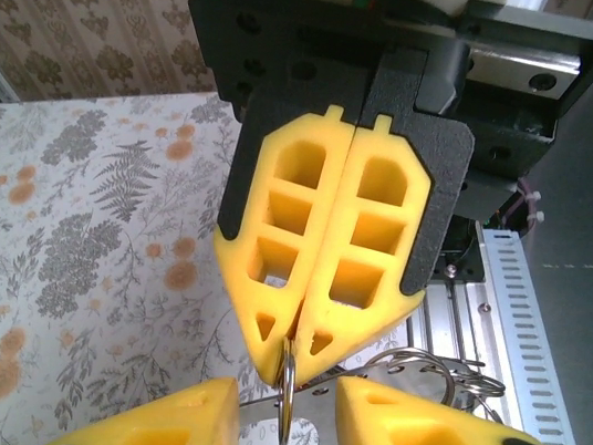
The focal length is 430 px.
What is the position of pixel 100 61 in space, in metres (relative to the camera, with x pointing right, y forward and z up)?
(-0.348, 0.756, 0.285)

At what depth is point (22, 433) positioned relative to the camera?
0.408m

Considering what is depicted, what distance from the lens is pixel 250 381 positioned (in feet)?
1.385

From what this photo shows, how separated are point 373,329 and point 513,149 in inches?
2.73

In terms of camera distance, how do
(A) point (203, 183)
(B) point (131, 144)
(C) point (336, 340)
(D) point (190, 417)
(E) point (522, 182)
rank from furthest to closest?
(B) point (131, 144)
(A) point (203, 183)
(E) point (522, 182)
(C) point (336, 340)
(D) point (190, 417)

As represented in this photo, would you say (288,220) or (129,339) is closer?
(288,220)

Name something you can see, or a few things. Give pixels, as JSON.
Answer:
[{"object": "thin keyring", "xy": [285, 376]}]

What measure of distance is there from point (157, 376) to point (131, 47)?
56.3 cm

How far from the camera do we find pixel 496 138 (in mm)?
124

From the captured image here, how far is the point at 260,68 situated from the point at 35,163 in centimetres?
65.6

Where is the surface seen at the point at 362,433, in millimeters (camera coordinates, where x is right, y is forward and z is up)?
(10, 67, -33)

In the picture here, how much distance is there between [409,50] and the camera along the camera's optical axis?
4.03 inches

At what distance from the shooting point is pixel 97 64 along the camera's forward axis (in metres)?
0.763

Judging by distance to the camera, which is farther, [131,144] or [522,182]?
[131,144]

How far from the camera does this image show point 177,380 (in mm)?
429

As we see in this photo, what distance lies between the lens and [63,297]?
1.641 feet

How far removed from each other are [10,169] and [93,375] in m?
0.394

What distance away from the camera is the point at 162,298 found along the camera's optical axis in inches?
19.19
